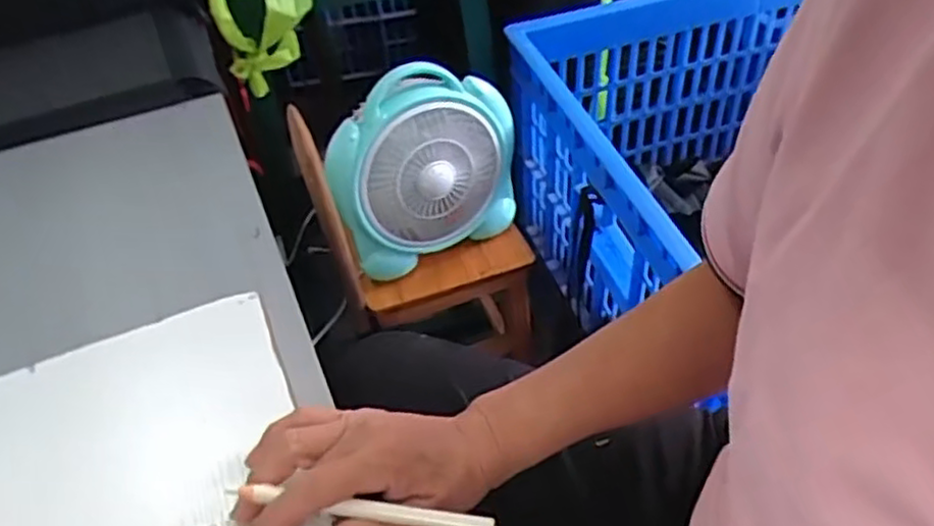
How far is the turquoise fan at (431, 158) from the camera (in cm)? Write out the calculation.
Edges: (402, 64), (401, 278)
Actual size ≈ 26.7 cm
Apparent size = √((402 − 401)² + (278 − 64)²) = 214 px
Focal length ≈ 750 px
Distance = focal length × actual size ÷ apparent size = 750 × 26.7 ÷ 214 = 93.6 cm
